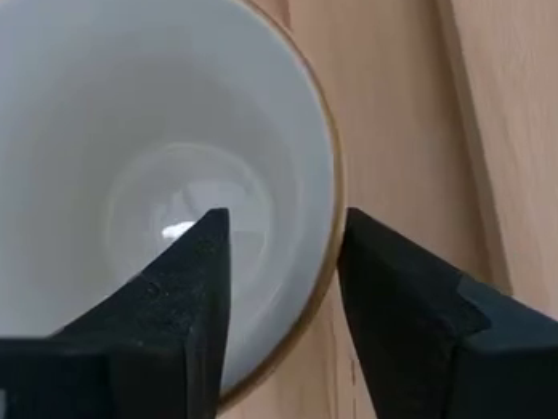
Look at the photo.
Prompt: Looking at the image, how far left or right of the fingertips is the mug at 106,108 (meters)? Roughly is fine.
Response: I'd say 0.05 meters to the left.

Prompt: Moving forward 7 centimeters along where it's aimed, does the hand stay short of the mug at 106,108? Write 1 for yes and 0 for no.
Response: 0

